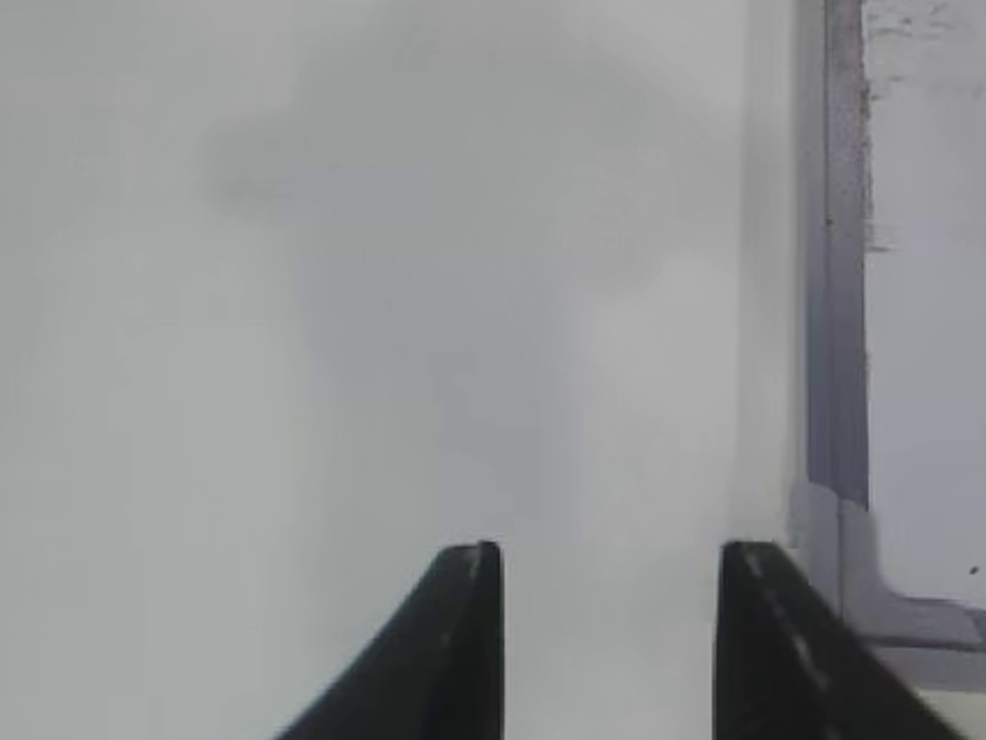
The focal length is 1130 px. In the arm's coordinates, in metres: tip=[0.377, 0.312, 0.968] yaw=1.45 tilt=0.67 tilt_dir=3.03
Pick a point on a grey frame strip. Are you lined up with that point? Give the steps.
Grey frame strip: pixel (934, 642)
Going straight down, the gripper lands at: (604, 672)
Error right in the picture ≈ 0.082 m
Error up in the picture ≈ 0.008 m
Picture right, in the arm's axes = (cos(yaw), sin(yaw)) = (cos(1.45), sin(1.45)) = (0.121, 0.993)
Picture up, in the arm's axes = (-sin(yaw), cos(yaw)) = (-0.993, 0.121)
Move = error right * picture right + error up * picture up = 0.082 * (0.121, 0.993) + 0.008 * (-0.993, 0.121) = (0.002, 0.082) m
Goal = tip + move = (0.377, 0.312) + (0.002, 0.082) = (0.379, 0.394) m
Length of the move = sqrt(0.002^2 + 0.082^2) = 0.082 m
Lined up (within 0.02 m)? 0.082 >= 0.02, so no
